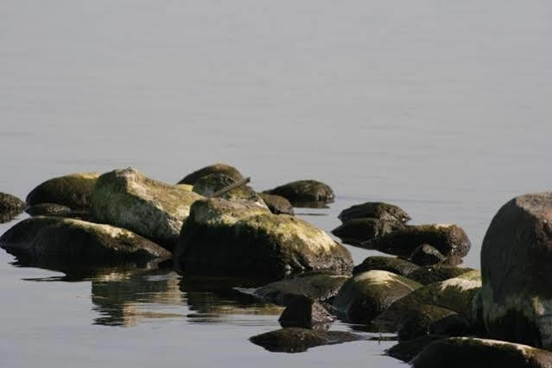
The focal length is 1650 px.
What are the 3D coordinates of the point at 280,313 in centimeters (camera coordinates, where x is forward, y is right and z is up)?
(1930, 5, -151)

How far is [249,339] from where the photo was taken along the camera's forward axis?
17.5 meters

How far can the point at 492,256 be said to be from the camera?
667 inches

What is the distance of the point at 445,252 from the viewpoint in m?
25.6

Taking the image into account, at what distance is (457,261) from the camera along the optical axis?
81.9 feet

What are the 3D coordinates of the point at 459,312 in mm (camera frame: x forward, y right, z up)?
(18766, 2089, -1463)

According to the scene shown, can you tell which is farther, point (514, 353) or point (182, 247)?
point (182, 247)

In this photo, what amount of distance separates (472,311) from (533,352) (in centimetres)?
200

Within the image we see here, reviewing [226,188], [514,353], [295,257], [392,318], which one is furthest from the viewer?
[226,188]

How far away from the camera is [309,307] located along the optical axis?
18.6 metres

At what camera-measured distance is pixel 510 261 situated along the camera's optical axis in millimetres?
16609

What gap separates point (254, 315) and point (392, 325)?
65.2 inches

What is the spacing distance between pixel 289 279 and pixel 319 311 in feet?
7.94

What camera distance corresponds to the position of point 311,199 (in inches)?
1234

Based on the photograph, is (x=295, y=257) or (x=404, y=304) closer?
(x=404, y=304)

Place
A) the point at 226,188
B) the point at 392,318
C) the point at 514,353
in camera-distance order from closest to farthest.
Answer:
the point at 514,353 < the point at 392,318 < the point at 226,188

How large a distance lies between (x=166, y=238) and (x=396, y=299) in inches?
232

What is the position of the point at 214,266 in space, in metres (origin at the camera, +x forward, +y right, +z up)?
(22.92, -0.85, -1.15)

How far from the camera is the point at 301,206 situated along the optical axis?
30.8 metres

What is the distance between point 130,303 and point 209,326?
5.57ft

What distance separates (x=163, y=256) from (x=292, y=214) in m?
5.73

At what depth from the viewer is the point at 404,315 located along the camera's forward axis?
18516mm

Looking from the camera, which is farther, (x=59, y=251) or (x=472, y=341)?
(x=59, y=251)
